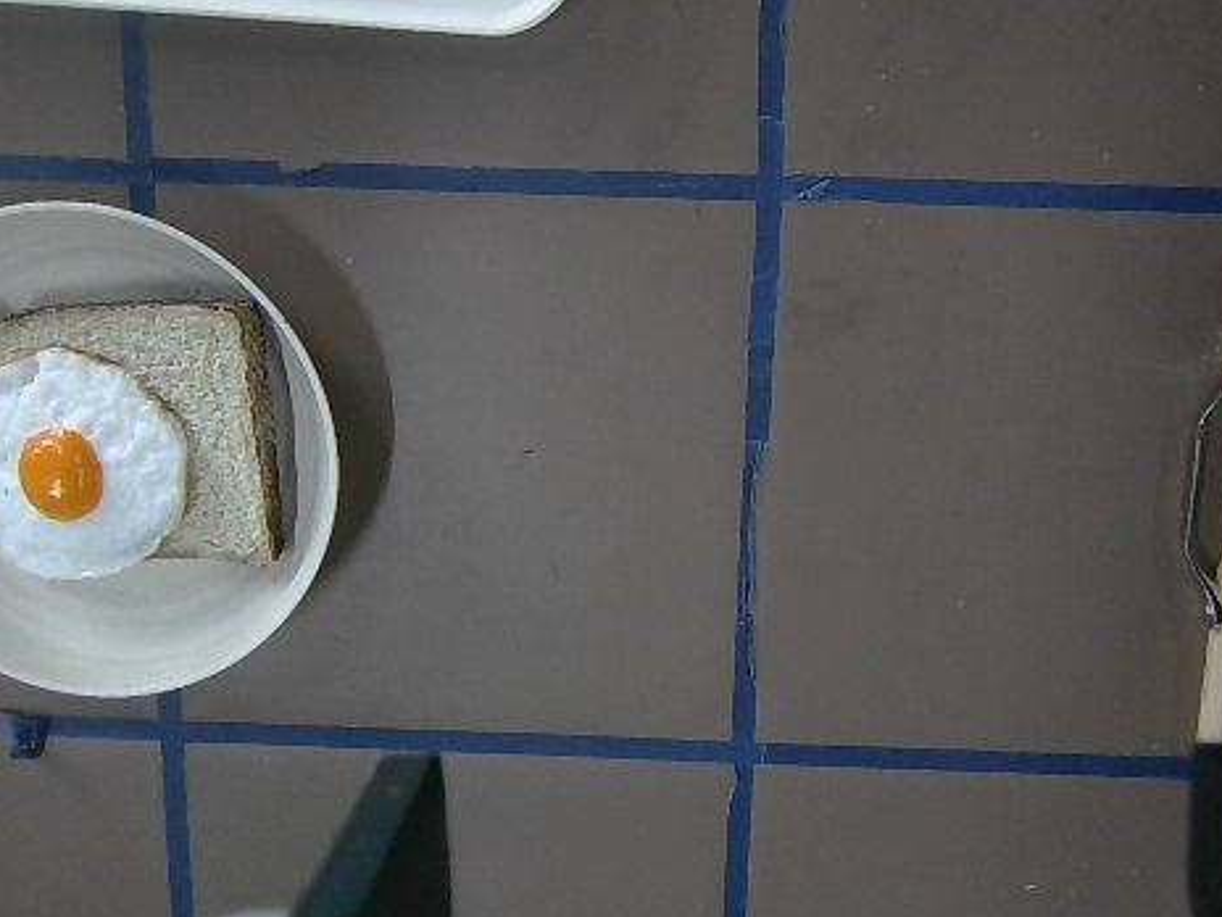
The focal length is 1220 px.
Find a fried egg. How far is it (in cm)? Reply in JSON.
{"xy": [72, 454], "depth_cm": 46.6}
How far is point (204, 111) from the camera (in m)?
0.471
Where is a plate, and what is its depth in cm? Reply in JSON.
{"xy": [154, 625], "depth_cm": 50.3}
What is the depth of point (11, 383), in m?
0.470
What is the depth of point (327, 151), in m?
0.473
